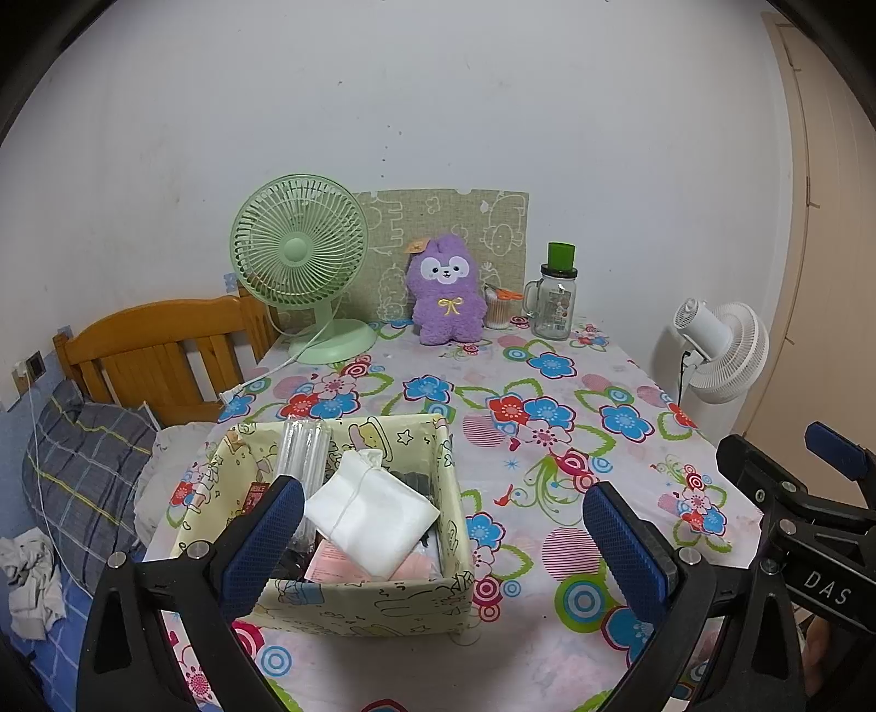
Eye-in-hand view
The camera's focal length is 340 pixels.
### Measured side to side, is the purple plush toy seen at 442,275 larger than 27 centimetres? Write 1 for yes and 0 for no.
0

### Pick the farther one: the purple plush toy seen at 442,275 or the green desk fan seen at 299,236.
purple plush toy

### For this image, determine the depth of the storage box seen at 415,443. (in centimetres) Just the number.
28.9

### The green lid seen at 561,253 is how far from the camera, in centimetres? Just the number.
56.4

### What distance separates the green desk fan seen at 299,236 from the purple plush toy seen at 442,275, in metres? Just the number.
0.276

